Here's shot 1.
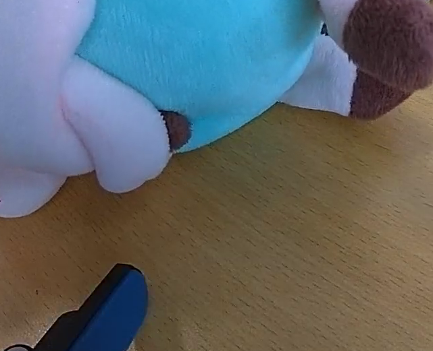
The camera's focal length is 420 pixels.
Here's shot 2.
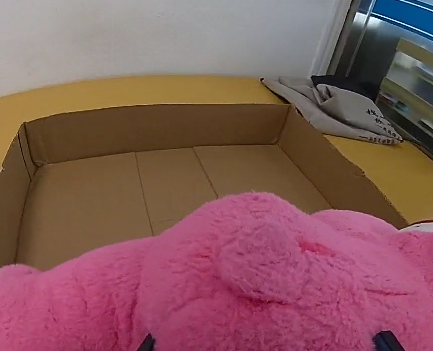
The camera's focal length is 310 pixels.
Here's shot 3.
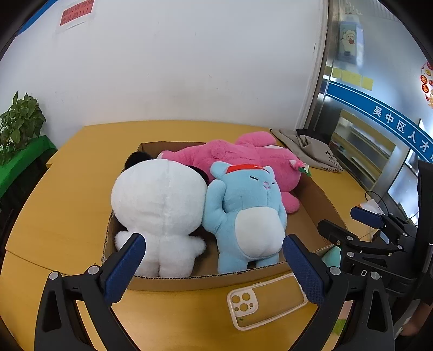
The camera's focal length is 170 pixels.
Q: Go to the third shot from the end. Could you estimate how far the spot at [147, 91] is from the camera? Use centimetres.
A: 9.3 centimetres
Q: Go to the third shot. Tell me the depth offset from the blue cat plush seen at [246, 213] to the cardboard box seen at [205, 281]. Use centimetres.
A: -5.1 centimetres
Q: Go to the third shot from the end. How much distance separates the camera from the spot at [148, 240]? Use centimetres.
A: 13.2 centimetres
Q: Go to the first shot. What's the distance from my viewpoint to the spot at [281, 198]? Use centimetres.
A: 13.0 centimetres
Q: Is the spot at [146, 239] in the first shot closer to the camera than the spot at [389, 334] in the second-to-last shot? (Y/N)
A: N
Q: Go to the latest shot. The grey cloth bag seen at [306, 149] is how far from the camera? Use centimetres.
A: 62.5 centimetres
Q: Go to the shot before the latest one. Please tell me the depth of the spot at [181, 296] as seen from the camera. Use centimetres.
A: 9.0 centimetres
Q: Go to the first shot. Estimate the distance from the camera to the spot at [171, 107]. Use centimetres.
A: 9.7 centimetres
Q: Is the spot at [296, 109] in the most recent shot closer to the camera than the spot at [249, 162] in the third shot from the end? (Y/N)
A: N
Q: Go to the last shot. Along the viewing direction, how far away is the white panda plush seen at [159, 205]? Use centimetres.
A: 19.9 centimetres
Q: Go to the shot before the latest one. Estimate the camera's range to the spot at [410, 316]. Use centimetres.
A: 9.1 centimetres
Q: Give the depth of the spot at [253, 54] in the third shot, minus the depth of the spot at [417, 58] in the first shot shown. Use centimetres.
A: 53.9 centimetres
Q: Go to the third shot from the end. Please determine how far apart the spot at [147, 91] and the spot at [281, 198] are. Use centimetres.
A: 5.8 centimetres
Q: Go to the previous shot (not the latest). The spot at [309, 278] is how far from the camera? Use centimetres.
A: 9.0 centimetres
